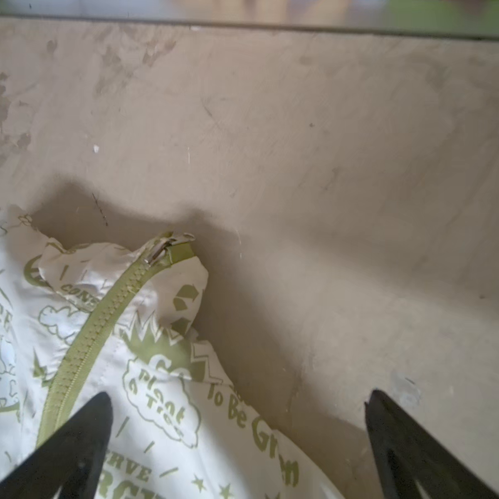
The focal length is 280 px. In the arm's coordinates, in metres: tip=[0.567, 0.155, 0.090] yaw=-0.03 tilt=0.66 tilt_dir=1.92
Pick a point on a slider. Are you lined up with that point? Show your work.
Slider: pixel (160, 250)
Where the gripper would land if lowered straight down: (273, 358)
Error right in the picture ≈ -0.057 m
Error up in the picture ≈ 0.057 m
Picture right, in the arm's axes = (cos(yaw), sin(yaw)) = (cos(-0.03), sin(-0.03)) = (1.000, -0.030)
Picture up, in the arm's axes = (-sin(yaw), cos(yaw)) = (0.030, 1.000)
Move = error right × picture right + error up × picture up = -0.057 × (1.000, -0.030) + 0.057 × (0.030, 1.000) = (-0.055, 0.059) m
New position = tip + move = (0.567, 0.155) + (-0.055, 0.059) = (0.512, 0.214) m
Distance to move = √((-0.055)² + 0.059²) = 0.081 m
Lined up (within 0.02 m)? 0.081 ≥ 0.02, so no
